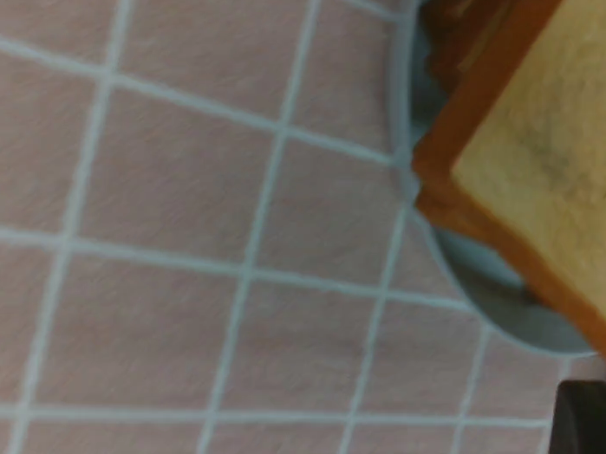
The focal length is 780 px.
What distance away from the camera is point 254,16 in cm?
20.6

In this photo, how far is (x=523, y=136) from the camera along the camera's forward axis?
7.43 inches

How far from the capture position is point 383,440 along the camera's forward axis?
0.826 ft

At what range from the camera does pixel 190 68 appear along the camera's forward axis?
19.9cm

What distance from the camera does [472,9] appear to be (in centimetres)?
21.5

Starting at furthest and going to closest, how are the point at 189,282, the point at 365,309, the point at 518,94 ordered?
the point at 365,309
the point at 189,282
the point at 518,94

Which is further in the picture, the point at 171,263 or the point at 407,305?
the point at 407,305

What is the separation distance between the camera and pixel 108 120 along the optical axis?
7.49 inches

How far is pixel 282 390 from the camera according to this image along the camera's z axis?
22.7 cm

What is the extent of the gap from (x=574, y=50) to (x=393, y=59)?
53 mm

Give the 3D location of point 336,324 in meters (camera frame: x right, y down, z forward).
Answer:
(0.010, 0.029, 0.235)

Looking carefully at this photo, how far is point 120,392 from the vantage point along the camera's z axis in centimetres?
20.0

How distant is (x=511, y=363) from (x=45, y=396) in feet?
0.538

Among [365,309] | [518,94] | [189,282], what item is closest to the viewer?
[518,94]

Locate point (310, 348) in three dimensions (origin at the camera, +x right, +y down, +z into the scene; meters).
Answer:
(0.002, 0.036, 0.230)

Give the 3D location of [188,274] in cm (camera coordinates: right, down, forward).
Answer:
(-2.9, 1.2, 20.6)

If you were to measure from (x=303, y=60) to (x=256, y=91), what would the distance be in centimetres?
1.7

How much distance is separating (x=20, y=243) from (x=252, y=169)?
6.1cm

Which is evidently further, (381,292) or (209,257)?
(381,292)

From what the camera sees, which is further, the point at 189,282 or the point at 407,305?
the point at 407,305

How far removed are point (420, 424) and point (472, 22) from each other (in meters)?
0.132

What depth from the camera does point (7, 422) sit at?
186 millimetres

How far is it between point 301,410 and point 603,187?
0.107 metres
